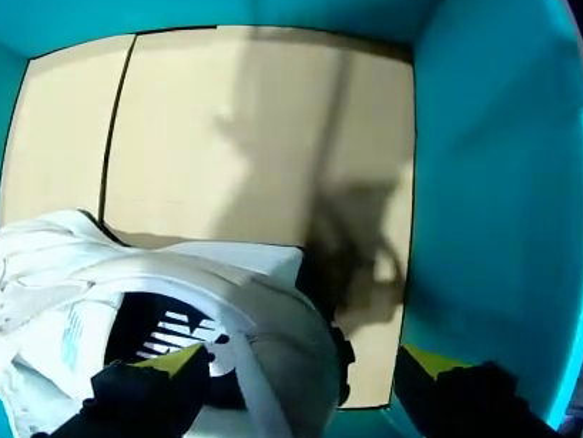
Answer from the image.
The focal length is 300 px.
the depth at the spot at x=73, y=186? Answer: 18.1 cm
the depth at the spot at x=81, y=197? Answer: 18.1 cm
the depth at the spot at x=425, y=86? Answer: 17.0 cm
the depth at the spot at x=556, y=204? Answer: 6.7 cm
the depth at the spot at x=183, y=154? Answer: 18.4 cm
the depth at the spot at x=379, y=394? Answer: 18.1 cm
